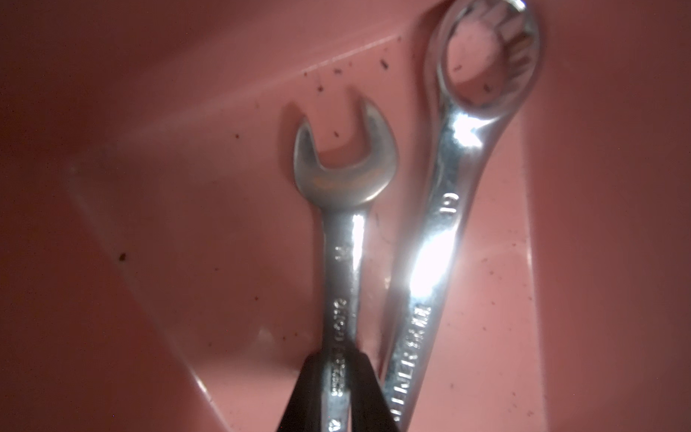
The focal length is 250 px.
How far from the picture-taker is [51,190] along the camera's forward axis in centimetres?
6.9

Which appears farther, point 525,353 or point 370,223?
point 525,353

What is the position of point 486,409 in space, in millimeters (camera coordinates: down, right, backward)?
(83, 64, -116)

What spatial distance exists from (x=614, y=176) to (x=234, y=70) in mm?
101

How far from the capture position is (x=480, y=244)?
9.0 centimetres

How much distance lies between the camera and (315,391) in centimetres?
7.3

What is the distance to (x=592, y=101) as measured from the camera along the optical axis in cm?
6.2

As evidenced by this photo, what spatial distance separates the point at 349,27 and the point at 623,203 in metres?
0.081

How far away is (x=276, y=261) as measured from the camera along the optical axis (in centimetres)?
8.7

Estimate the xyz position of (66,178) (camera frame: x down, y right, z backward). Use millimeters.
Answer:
(-10, -82, -71)

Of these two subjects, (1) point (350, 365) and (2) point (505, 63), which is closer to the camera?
(2) point (505, 63)

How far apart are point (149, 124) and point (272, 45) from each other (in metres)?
0.041

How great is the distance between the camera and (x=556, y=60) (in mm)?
66

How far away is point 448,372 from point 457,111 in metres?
0.099

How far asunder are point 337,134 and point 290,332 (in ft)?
0.231

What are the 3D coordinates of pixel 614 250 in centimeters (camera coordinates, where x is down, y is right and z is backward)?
(0.9, 7.3, -6.9)

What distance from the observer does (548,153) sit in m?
0.075

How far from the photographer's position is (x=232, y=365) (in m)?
0.097

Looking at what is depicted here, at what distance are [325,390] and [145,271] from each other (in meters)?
0.076

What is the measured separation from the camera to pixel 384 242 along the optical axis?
3.47 inches
